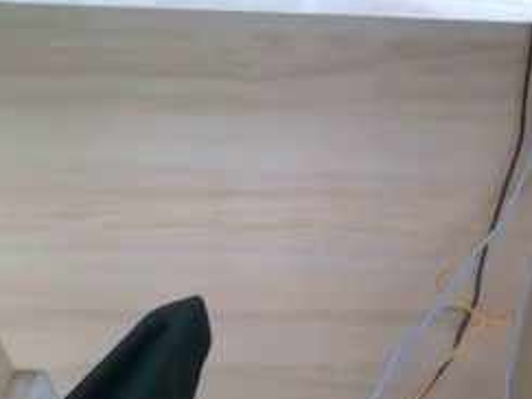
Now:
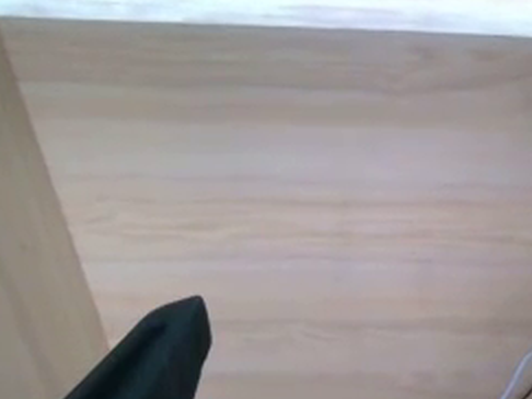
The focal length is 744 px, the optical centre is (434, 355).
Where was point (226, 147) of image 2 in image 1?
[83, 136]
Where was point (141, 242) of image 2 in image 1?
[12, 231]
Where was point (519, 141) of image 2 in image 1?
[382, 128]
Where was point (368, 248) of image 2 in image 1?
[244, 238]
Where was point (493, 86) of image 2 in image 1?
[346, 72]
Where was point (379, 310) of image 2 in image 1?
[265, 300]
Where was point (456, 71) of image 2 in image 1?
[306, 57]
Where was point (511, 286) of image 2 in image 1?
[395, 276]
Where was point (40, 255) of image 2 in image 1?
out of view
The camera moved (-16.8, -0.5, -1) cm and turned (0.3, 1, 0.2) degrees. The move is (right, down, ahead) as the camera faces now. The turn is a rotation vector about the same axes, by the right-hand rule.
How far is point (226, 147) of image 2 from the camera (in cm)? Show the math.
Same point in image 1: (83, 136)
Lens distortion: small
Corrected for the turn = (83, 136) rotated by (-0.3, -1, -0.2) degrees = (67, 140)
Disparity in x = 67 − 226 = -159 px
Pixels from centre = 67 − 434 = -367 px
Depth = (focal length × move right − pixels from centre × move ahead) / disparity = (744 × (-16.8) − (-367) × (-1)) / (-159) = (-12499.2 − 367) / (-159) = -12866.2 / (-159) = 80.9 cm
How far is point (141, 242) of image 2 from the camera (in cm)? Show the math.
Same point in image 1: (12, 231)
Lens distortion: small
Corrected for the turn = (12, 231) rotated by (-0.3, -1, -0.2) degrees = (-5, 235)
Disparity in x = -5 − 141 = -146 px
Pixels from centre = -5 − 434 = -439 px
Depth = (focal length × move right − pixels from centre × move ahead) / disparity = (744 × (-16.8) − (-439) × (-1)) / (-146) = (-12499.2 − 439) / (-146) = -12938.2 / (-146) = 88.6 cm
